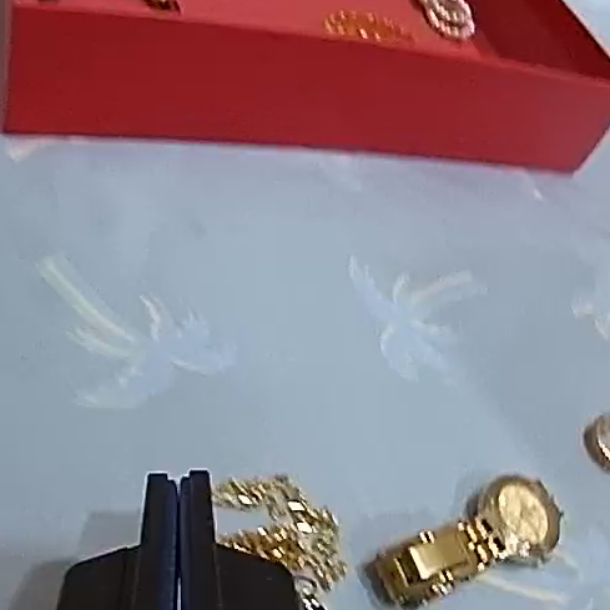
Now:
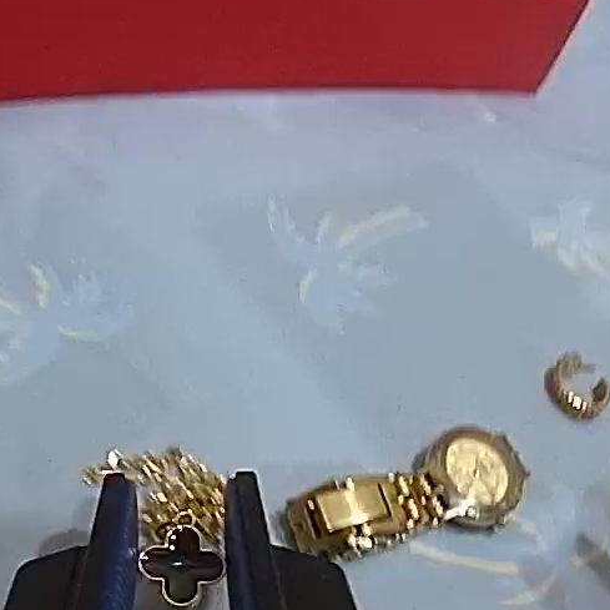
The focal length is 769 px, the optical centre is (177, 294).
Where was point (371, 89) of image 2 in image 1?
[433, 158]
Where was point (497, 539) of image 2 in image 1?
[543, 572]
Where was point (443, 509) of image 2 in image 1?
[499, 551]
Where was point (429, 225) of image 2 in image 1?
[487, 290]
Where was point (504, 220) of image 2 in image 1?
[549, 290]
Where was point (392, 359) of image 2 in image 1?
[459, 409]
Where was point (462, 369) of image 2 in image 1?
[516, 422]
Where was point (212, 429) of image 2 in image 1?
[313, 464]
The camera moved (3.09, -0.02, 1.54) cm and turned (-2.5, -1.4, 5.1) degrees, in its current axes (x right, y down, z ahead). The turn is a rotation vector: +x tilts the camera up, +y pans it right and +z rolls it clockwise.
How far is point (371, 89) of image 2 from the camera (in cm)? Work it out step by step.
Match in image 1: (433, 158)
Lens distortion: too large to triangulate
Estimated depth ≈ 25.7 cm
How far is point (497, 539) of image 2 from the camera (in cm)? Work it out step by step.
Match in image 1: (543, 572)
Lens distortion: too large to triangulate
Estimated depth ≈ 14.7 cm
